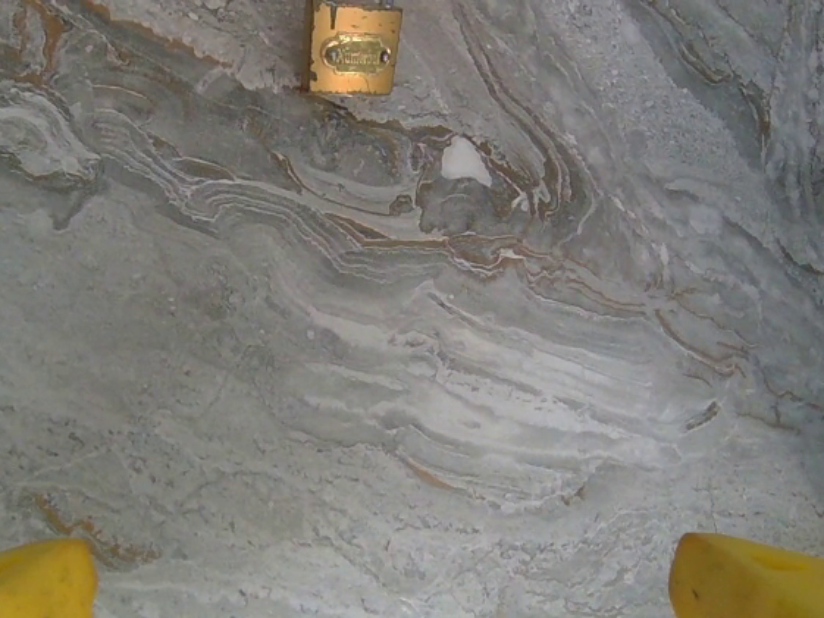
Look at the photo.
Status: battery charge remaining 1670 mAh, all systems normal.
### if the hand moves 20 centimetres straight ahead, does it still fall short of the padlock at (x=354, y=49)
no

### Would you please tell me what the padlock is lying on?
The padlock is lying on a grey, marble-patterned surface.

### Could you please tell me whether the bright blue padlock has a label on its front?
The padlock does have a label on its front, but it is gold-coloured rather than bright blue.

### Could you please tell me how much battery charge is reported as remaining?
The reported remaining battery charge is 1670 mAh.

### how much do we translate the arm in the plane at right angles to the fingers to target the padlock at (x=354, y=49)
0.6 centimetres left / 7.8 centimetres up

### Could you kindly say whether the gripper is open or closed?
The gripper is open, with its two fingers held well apart.

